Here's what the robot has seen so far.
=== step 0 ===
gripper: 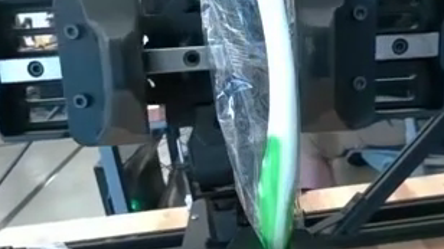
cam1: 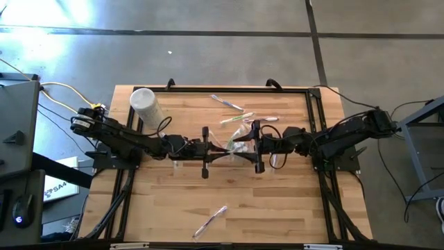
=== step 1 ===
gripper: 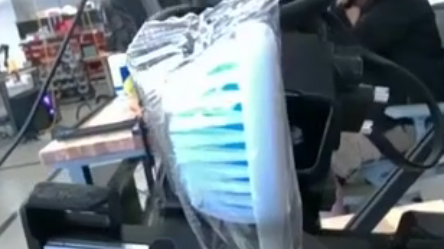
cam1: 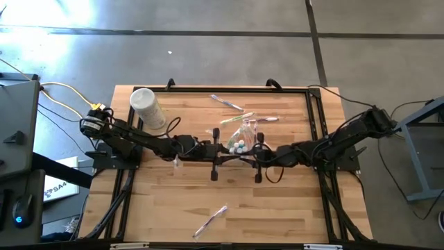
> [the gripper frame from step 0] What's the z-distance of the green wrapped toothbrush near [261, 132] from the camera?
About 10.3 cm
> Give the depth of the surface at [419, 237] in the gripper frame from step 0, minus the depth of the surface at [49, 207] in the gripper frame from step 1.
37.9 cm
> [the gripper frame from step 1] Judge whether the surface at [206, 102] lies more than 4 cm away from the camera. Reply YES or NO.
YES
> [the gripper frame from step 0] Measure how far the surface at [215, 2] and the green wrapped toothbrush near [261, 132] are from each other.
About 3.1 cm
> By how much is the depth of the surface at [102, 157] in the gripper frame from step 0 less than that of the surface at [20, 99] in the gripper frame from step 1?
318.7 cm
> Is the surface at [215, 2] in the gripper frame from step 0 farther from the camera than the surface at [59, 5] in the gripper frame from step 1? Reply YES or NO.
NO
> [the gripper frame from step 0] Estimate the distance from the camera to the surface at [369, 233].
About 55.8 cm
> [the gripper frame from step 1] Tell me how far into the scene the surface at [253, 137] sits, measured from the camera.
About 7.9 cm
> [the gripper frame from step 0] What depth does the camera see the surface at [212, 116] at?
About 19.6 cm
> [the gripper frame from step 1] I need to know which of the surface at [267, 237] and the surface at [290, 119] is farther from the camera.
The surface at [290, 119]
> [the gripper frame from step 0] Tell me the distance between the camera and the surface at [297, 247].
About 9.0 cm
